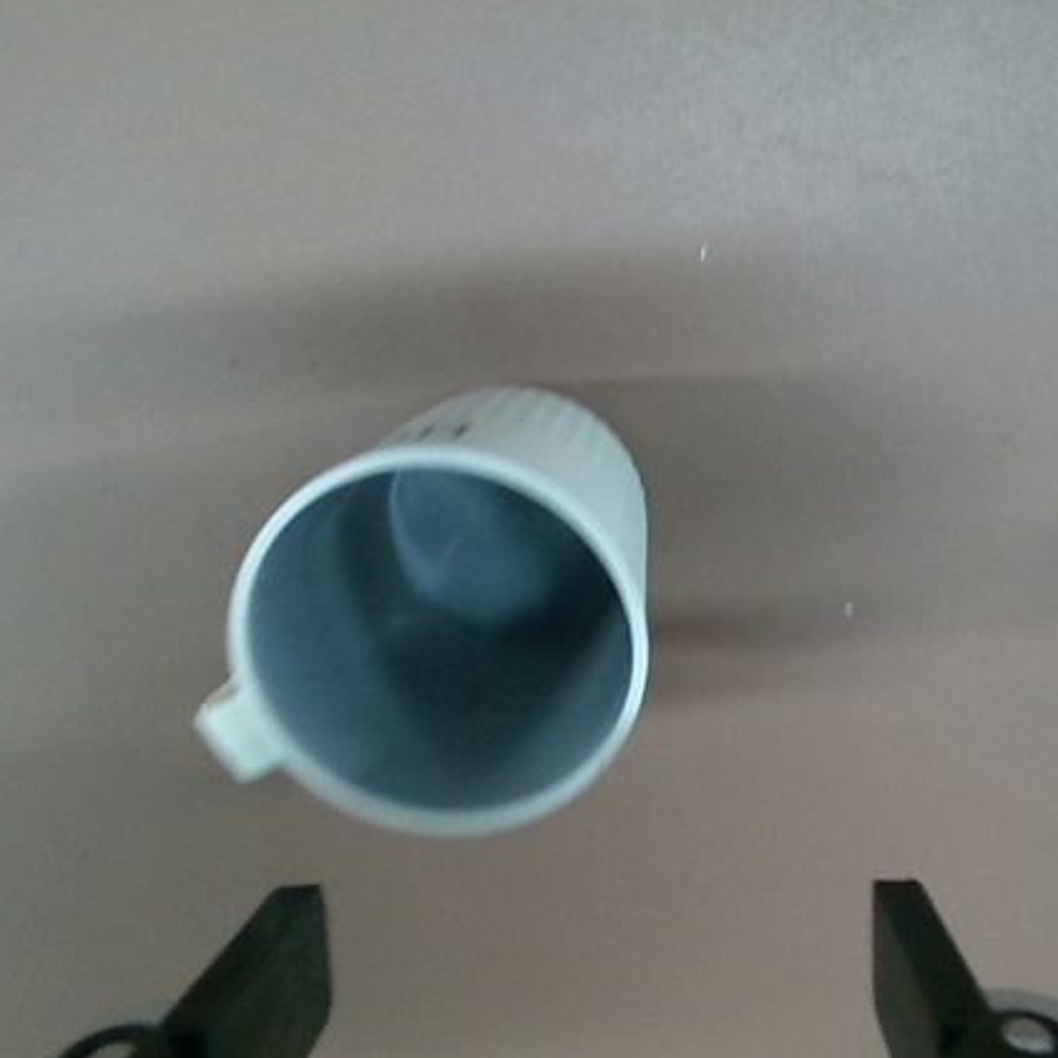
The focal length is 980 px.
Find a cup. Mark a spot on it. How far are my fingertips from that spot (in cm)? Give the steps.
Where the fingertips would meet: pixel (603, 900), depth ≈ 16.4 cm
Cup: pixel (441, 632), depth ≈ 27.6 cm
Forward = object depth - fingertip depth = 27.6 - 16.4 = 11.2 cm
Right of the fingertips ≈ -5.3 cm
Down from the fingertips ≈ -3.6 cm
Total distance = sqrt(forward^2 + right^2 + down^2) = sqrt(11.2^2 + (-5.3)^2 + (-3.6)^2) = 12.9 cm
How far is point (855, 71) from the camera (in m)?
0.242
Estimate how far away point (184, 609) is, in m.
0.294
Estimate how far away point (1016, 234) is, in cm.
25.3
